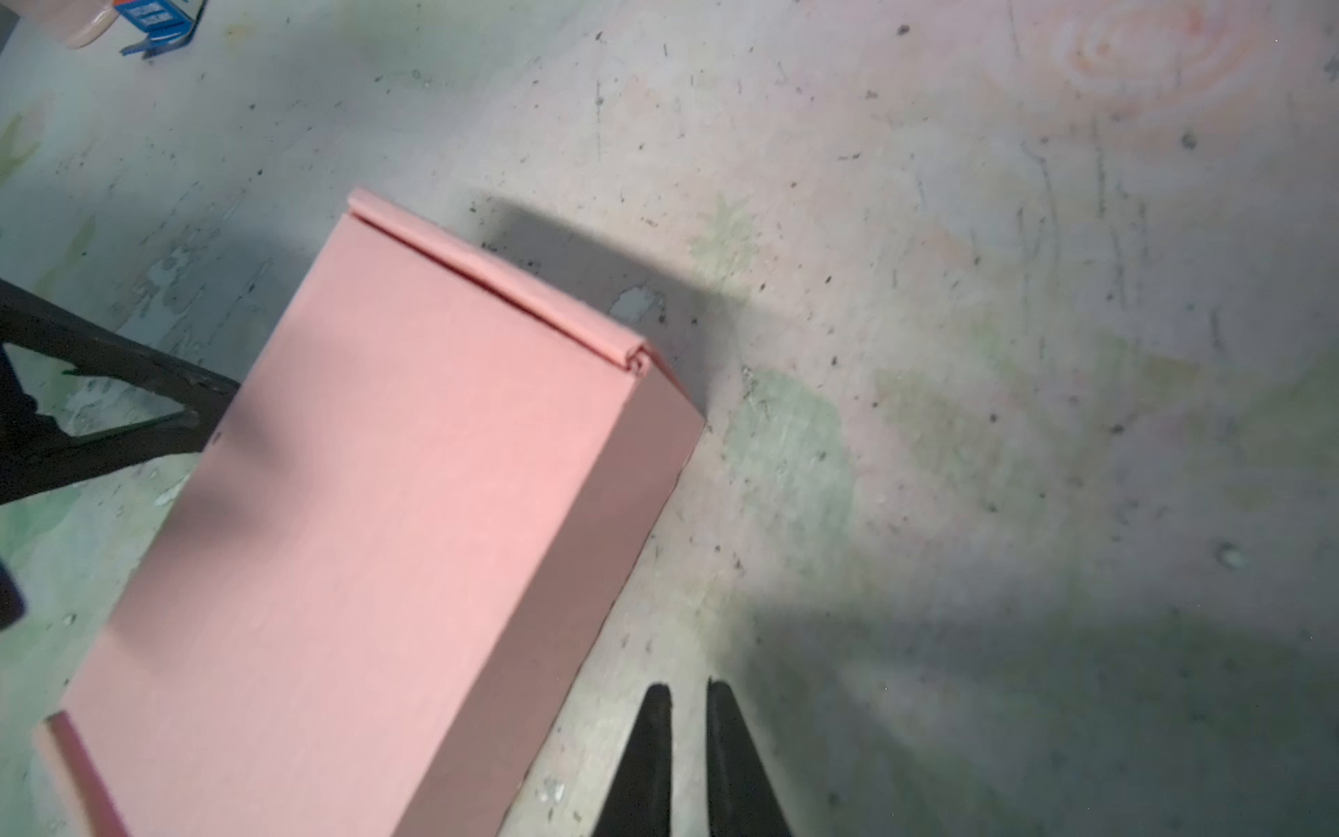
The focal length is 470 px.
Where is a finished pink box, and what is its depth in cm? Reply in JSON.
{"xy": [323, 681], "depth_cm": 9.9}
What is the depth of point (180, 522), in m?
0.12
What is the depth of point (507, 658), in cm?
9.6
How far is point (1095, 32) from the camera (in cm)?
12.1
